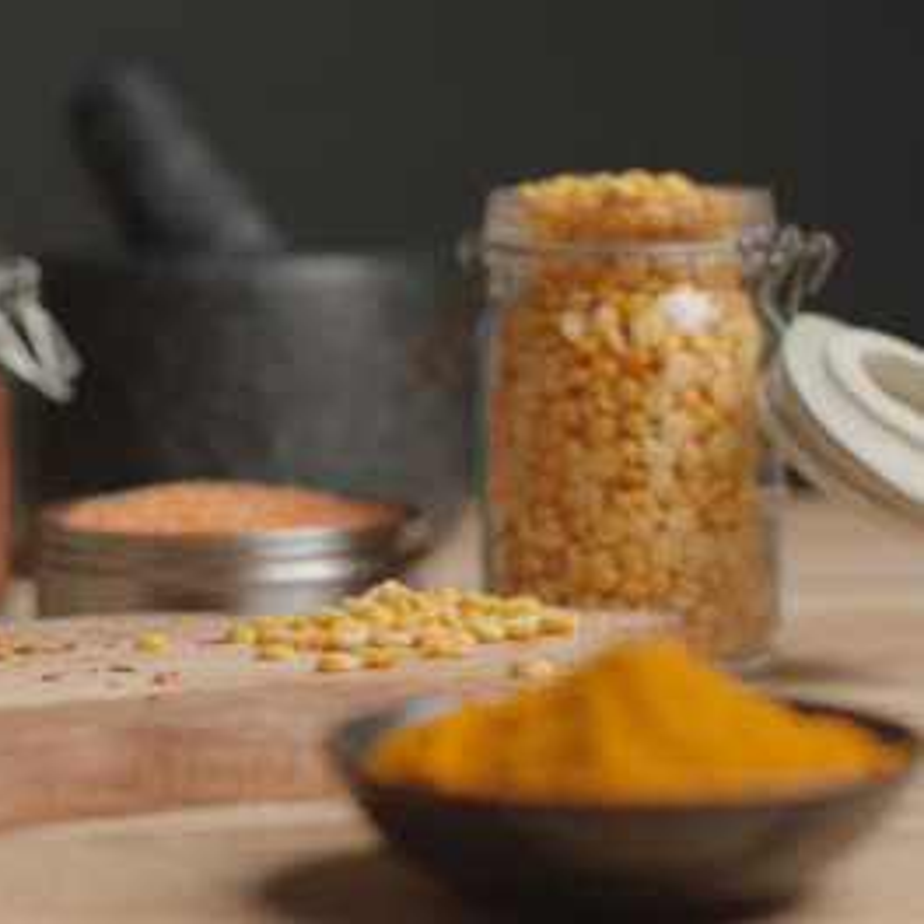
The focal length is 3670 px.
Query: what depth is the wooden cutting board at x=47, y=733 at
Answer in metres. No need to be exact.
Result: 0.96 metres
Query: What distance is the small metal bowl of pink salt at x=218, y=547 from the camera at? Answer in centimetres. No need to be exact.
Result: 116 centimetres
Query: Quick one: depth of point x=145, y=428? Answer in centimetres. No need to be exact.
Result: 133 centimetres
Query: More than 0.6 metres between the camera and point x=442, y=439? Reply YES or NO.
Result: YES
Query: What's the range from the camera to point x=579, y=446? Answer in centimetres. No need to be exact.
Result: 113 centimetres
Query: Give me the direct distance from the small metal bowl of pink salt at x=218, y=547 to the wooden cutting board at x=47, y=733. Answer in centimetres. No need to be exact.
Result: 22 centimetres
